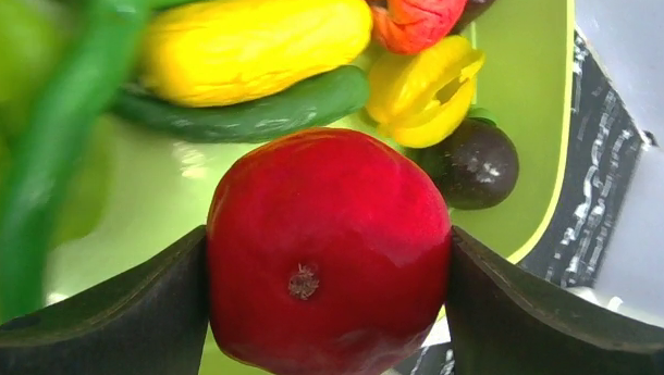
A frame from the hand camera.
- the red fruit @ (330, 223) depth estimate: 110 mm
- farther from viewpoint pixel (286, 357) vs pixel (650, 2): pixel (650, 2)
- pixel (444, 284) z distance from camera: 124 mm
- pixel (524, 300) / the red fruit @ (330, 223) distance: 44 mm
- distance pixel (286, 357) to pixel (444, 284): 44 mm
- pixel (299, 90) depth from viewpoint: 243 mm
